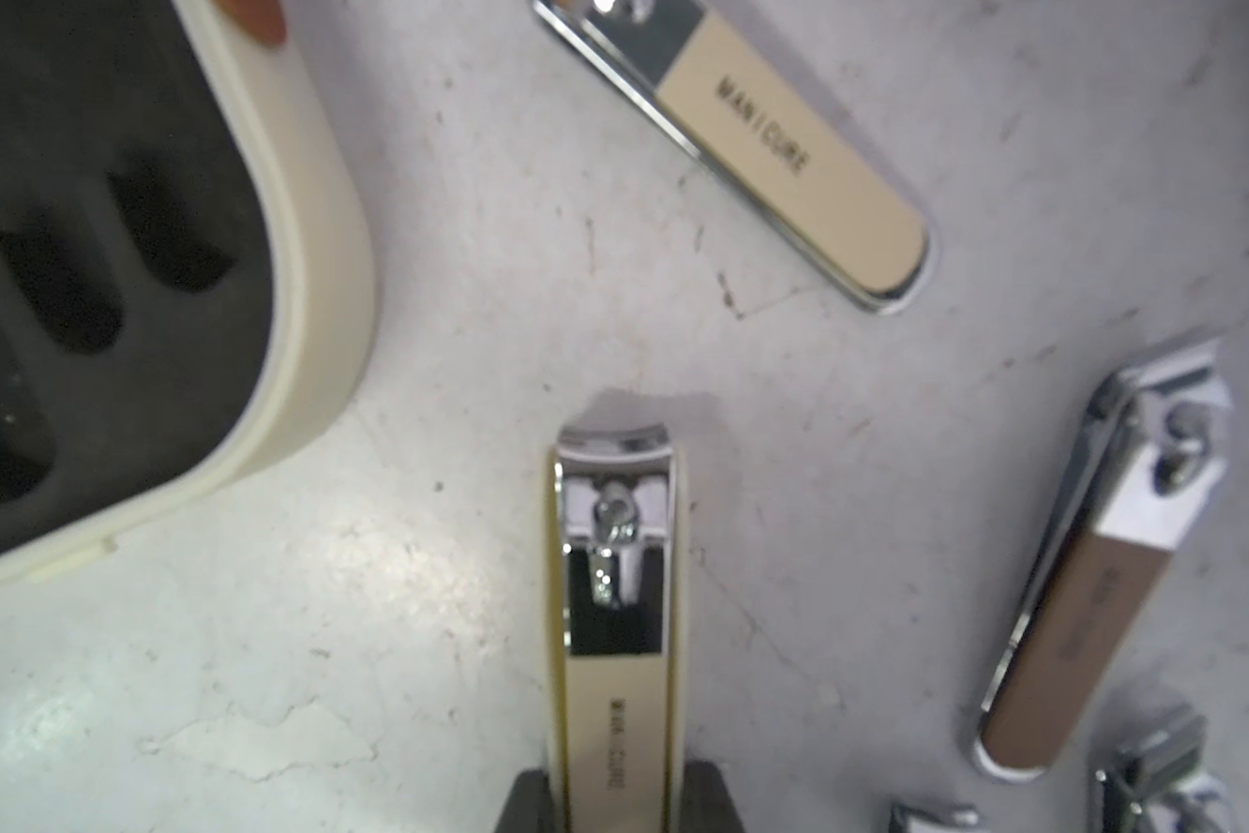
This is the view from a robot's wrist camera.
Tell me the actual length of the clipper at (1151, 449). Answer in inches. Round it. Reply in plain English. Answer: Approximately 2 in.
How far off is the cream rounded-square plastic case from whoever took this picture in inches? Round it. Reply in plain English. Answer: The depth is 3 in.
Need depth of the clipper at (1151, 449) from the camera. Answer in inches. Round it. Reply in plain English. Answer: 3 in, roughly.
